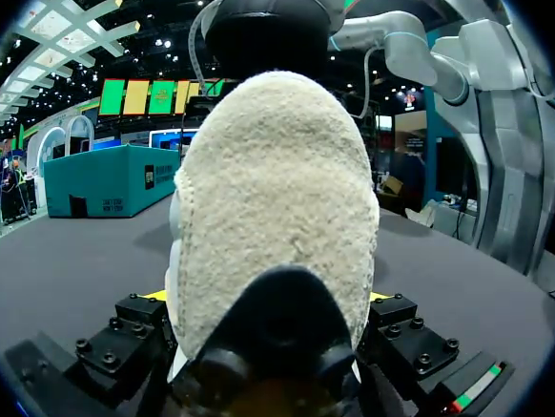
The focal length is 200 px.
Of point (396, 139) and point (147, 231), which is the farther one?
point (396, 139)

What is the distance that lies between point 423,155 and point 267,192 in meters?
4.449

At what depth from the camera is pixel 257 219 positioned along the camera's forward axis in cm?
5.3

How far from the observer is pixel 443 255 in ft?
0.707

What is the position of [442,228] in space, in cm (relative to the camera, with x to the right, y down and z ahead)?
(94.8, 10.5, 86.4)

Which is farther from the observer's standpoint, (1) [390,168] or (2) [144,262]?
(1) [390,168]

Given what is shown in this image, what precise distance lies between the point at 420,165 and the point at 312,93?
4.350 meters

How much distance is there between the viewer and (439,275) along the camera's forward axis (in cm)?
16.5

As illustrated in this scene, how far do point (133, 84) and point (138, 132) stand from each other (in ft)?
5.082

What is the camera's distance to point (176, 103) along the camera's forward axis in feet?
14.915

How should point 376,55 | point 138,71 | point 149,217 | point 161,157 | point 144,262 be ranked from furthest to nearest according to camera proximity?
point 138,71, point 376,55, point 161,157, point 149,217, point 144,262

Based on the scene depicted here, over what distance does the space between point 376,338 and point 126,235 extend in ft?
1.037

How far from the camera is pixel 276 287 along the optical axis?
4.9cm

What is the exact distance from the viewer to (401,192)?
3.565m

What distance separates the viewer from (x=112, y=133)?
3977 millimetres

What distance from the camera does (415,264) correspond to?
19.4cm

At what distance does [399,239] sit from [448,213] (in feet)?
2.999

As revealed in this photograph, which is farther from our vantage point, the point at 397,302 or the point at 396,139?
the point at 396,139

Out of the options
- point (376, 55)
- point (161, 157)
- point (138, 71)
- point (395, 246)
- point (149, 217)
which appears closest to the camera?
point (395, 246)

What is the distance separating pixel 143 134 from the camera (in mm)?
4378

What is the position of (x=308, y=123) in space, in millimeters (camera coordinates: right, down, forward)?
(10, -26, 58)

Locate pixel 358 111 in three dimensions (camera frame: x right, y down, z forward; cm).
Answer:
(111.6, -135.6, 241.2)

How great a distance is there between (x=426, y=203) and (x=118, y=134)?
22.753ft
